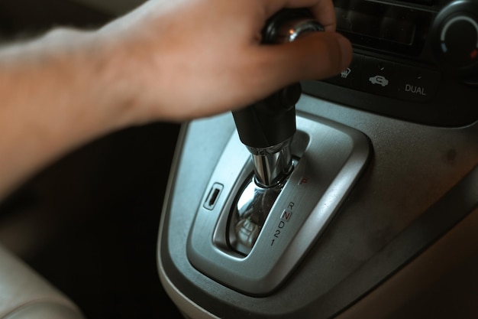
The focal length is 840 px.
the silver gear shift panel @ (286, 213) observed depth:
63.0 cm.
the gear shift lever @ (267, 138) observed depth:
57.7 cm.
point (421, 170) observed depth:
60.4 cm.
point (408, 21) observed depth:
58.9 cm.
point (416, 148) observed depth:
61.4 cm.
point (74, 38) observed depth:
50.3 cm.
